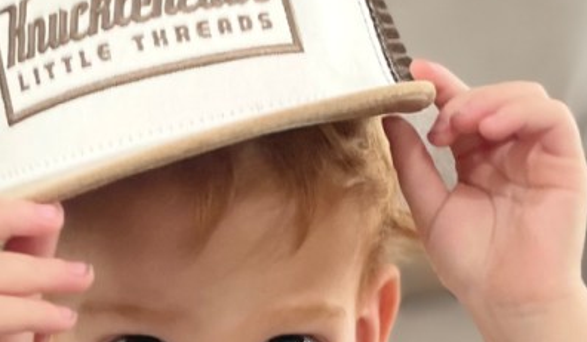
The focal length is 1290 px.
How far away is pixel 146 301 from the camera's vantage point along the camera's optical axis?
0.44 meters

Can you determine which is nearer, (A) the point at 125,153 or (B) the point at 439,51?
(A) the point at 125,153

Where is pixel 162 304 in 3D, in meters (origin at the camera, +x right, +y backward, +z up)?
(-0.04, -0.44, -0.05)

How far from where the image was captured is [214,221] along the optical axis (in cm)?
44

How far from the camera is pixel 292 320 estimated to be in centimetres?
45

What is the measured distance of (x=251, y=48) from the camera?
399 millimetres

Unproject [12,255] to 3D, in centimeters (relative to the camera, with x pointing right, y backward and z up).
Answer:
(-8, -38, -2)

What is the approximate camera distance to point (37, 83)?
40 cm

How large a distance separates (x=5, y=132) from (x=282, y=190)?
100 millimetres

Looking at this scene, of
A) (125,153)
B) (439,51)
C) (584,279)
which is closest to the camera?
(125,153)

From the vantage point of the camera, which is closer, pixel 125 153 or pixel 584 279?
pixel 125 153

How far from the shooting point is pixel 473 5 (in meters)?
1.00

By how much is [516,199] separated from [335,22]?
94 millimetres

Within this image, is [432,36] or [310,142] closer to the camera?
[310,142]

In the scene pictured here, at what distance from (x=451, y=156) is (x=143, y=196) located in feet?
0.37

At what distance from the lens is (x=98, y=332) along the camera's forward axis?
17.7 inches

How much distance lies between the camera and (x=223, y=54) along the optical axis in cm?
40

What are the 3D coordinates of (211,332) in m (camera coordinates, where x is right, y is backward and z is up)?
(-0.03, -0.44, -0.06)

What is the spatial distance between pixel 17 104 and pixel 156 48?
0.05 meters

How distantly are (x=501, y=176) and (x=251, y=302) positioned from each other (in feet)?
0.33

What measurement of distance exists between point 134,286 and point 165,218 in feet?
0.09

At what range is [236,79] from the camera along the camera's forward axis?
0.40 m

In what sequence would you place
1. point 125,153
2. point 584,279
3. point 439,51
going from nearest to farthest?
point 125,153 → point 584,279 → point 439,51
